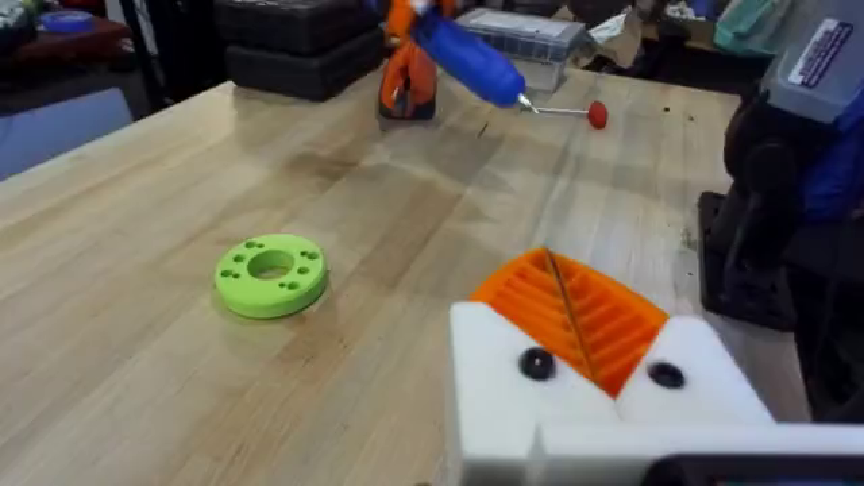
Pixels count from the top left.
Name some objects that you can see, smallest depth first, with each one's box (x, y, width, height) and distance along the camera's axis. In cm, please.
1. green plastic ring: [213, 234, 115, 85]; 42.1 cm
2. red ball: [587, 101, 22, 29]; 70.0 cm
3. black plastic case: [227, 28, 156, 73]; 70.4 cm
4. clear plastic organizer box: [458, 8, 131, 84]; 76.3 cm
5. blue tape roll: [39, 9, 55, 25]; 132.6 cm

